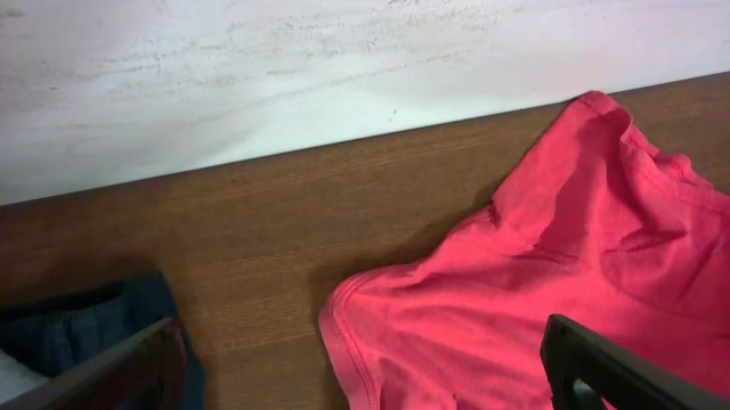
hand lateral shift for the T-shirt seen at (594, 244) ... Right 0.18 m
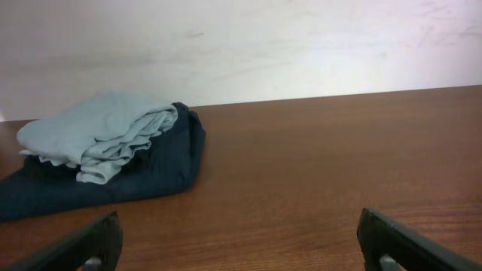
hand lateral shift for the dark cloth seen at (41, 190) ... Left 0.26 m
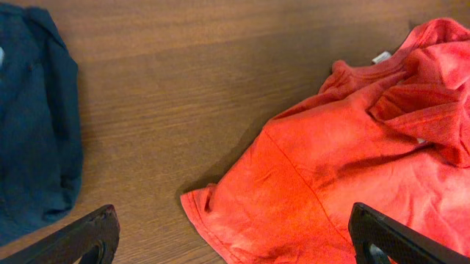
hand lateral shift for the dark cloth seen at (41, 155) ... Left 0.18 m
